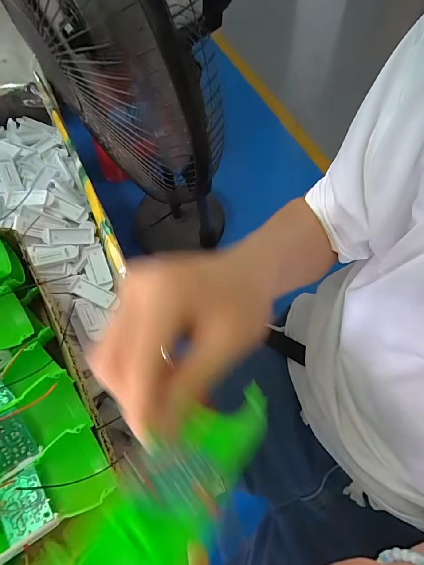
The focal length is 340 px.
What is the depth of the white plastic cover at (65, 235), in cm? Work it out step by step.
Endpoints: (41, 236), (95, 236)
Physical span ≈ 6.4 cm
Span in pixels = 95 − 41 = 54 px
Distance from the camera = focal length × physical span ÷ span in pixels = 340 × 6.4 ÷ 54 = 40.3 cm
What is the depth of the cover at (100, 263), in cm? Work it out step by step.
Endpoints: (90, 245), (104, 288)
Physical span ≈ 5.3 cm
Span in pixels = √((104 − 90)² + (288 − 245)²) = 45 px
Distance from the camera = focal length × physical span ÷ span in pixels = 340 × 5.3 ÷ 45 = 40.0 cm
